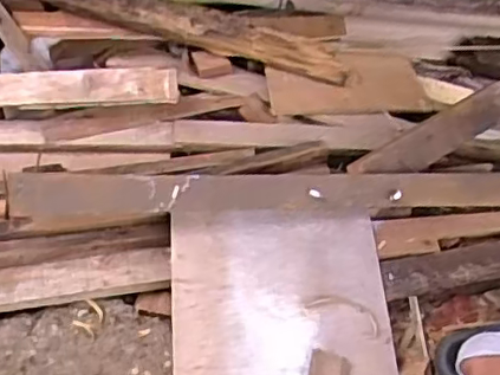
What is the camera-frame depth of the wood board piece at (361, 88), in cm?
120.6
